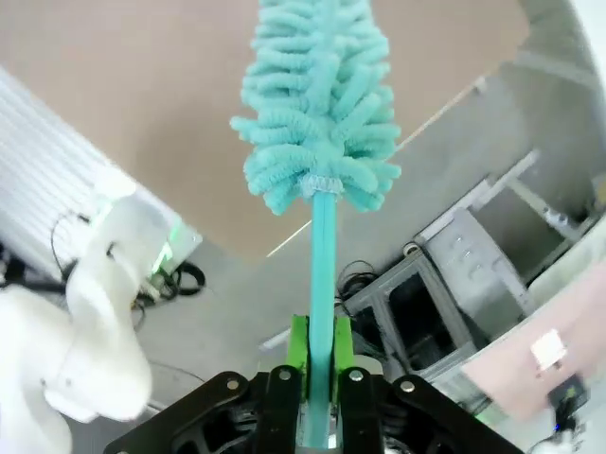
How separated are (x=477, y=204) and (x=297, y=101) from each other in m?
1.61

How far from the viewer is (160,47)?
1.172ft

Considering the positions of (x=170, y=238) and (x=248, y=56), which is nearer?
(x=248, y=56)

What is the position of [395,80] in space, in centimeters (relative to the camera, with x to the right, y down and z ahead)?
(12.1, -20.1, 40.3)

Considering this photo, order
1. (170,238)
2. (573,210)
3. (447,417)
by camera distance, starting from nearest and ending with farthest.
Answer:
(447,417) → (170,238) → (573,210)

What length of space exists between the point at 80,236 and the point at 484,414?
67.32 inches

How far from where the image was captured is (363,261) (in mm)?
1647

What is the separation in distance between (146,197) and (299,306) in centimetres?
129.8

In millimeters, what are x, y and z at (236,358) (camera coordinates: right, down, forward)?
(-410, 771, 2009)

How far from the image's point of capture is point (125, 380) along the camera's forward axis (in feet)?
1.19

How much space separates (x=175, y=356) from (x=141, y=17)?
2043 millimetres

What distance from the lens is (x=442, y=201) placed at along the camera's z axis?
4.918 feet

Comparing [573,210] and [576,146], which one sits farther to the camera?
[573,210]

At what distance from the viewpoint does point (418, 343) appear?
1.35 meters

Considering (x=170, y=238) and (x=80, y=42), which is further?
(x=170, y=238)

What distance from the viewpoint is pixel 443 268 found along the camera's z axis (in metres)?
1.43

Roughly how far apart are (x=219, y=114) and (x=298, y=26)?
12.09 inches

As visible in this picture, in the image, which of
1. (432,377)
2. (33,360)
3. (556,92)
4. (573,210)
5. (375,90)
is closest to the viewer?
(375,90)

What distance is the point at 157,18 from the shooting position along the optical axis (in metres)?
0.34

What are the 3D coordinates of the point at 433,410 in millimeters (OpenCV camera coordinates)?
(39, 52, 86)

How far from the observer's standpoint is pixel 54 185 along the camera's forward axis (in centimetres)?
58.1

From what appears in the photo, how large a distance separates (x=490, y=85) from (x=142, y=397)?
1.56 meters

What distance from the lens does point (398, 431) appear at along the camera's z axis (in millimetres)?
95
